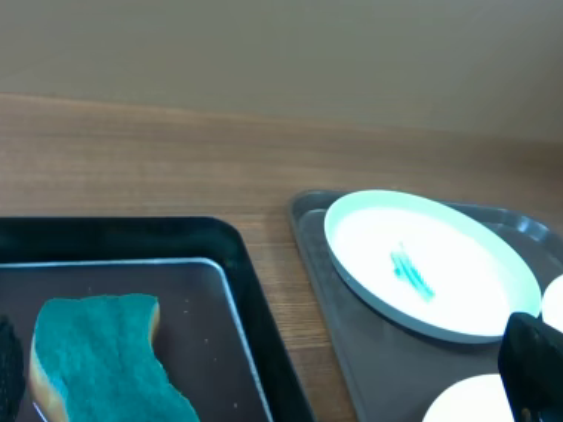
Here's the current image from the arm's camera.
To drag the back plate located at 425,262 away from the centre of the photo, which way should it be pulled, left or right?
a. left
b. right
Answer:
b
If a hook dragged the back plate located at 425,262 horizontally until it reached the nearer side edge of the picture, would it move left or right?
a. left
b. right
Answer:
b
